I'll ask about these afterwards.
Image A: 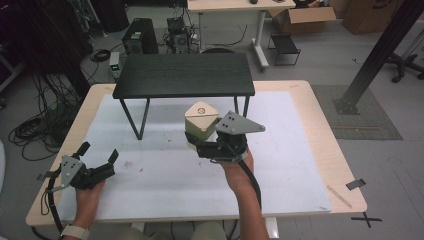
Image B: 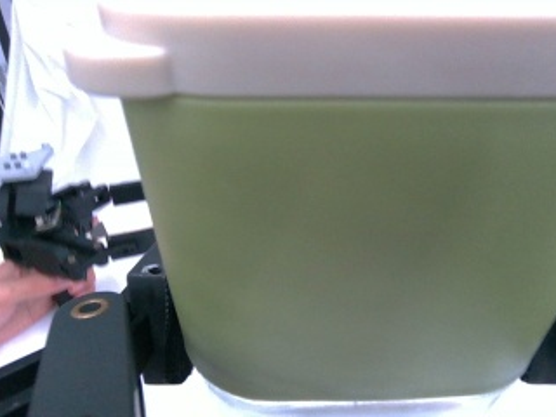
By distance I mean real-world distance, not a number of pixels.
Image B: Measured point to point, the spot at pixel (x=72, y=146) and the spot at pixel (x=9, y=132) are 0.20 meters apart.
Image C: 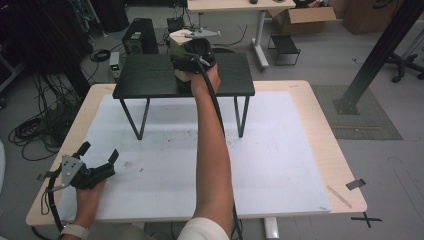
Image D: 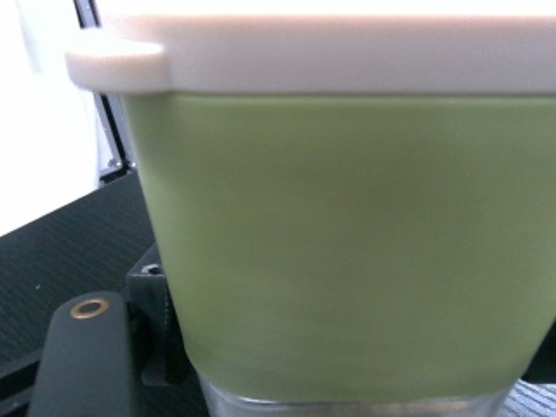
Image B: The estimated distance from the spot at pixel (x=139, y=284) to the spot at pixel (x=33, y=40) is 1.62 meters.
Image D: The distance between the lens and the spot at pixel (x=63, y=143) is 1.53 meters.
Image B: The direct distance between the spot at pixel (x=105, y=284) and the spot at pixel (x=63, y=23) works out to 1.32 meters.
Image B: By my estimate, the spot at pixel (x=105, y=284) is 0.43 meters from the camera.
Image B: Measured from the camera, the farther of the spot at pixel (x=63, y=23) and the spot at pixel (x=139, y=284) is the spot at pixel (x=63, y=23).
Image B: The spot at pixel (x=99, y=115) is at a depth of 1.56 meters.
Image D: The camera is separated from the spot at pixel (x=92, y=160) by 1.63 meters.
